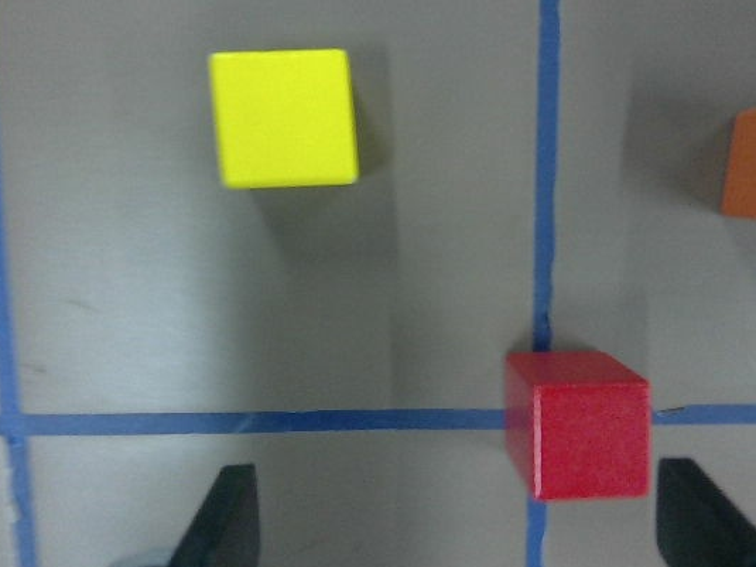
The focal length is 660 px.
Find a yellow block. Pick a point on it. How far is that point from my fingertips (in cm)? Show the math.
Where the fingertips would meet: at (451, 475), depth ≈ 16.0 cm
Yellow block: at (286, 130), depth ≈ 23.8 cm
Forward = object depth - fingertip depth = 23.8 - 16.0 = 7.8 cm
Right of the fingertips ≈ -5.4 cm
Down from the fingertips ≈ -9.7 cm
Straight-line distance = √(forward² + right² + down²) = √(7.8² + (-5.4)² + (-9.7)²) = 13.6 cm
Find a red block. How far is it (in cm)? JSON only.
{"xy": [577, 406], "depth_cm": 25.6}
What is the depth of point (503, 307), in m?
0.300
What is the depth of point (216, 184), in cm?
28.5
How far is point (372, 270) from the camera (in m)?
0.294
